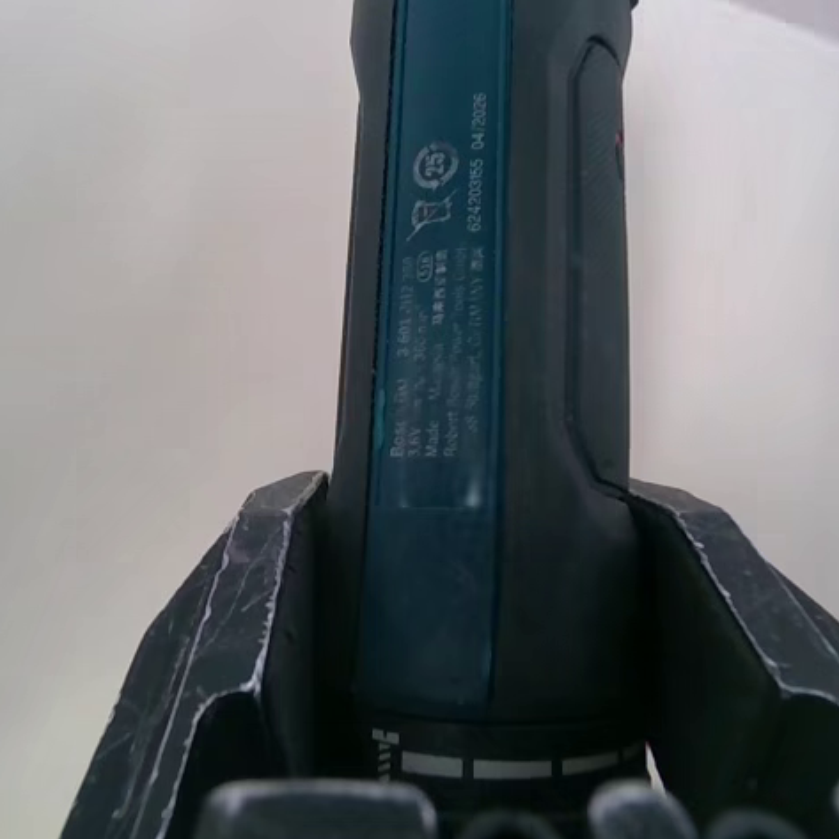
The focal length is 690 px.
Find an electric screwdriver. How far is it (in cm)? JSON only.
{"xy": [481, 579], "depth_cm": 6.8}
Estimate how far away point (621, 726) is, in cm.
7.1
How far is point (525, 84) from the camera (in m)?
0.078
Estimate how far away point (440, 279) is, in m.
0.074
